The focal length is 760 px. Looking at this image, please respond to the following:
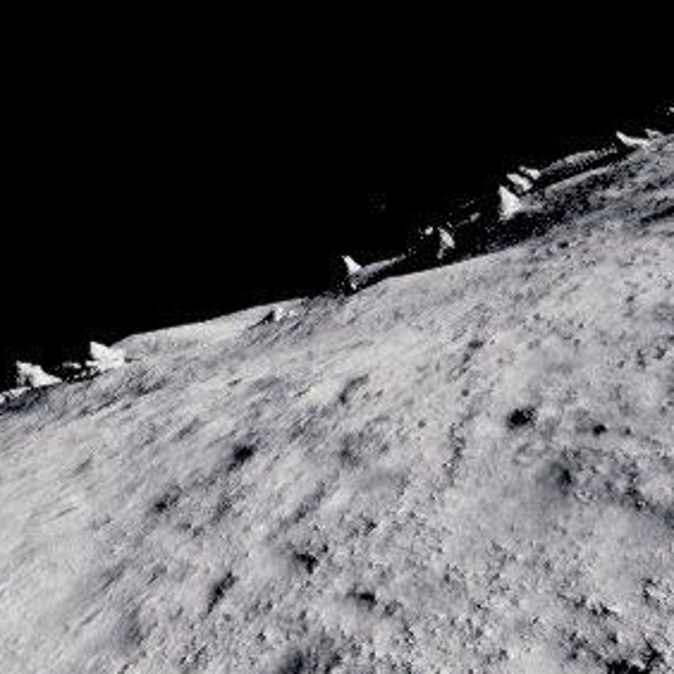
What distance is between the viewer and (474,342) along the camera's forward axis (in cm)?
1722

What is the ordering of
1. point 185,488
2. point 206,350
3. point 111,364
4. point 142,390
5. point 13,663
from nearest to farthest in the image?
1. point 13,663
2. point 185,488
3. point 142,390
4. point 206,350
5. point 111,364

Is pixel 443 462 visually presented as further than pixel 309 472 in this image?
No

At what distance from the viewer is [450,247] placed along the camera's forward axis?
71.2m

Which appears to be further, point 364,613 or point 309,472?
point 309,472

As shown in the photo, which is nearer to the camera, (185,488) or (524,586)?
(524,586)

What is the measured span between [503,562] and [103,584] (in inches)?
208

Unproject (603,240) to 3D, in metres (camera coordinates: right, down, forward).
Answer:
(8.91, -3.11, 27.29)

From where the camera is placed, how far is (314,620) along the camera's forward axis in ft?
24.7

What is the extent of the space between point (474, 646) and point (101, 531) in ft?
23.9

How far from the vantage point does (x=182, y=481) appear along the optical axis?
13225 mm

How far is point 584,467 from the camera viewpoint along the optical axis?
29.9 ft

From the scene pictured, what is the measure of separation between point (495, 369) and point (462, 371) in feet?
2.54

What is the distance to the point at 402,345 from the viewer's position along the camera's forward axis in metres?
20.4

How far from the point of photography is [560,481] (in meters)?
8.94

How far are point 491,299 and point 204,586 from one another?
15619mm

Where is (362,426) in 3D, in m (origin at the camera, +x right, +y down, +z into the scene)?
(0.39, 1.63, 13.40)

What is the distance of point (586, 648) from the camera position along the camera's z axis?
19.7ft

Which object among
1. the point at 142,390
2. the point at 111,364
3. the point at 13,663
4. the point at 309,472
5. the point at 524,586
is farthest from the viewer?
the point at 111,364

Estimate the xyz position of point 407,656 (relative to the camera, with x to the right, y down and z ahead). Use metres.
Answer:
(0.60, 2.81, 6.52)

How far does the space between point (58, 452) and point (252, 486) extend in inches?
333

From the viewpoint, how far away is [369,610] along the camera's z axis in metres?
7.41

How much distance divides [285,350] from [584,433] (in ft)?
69.8
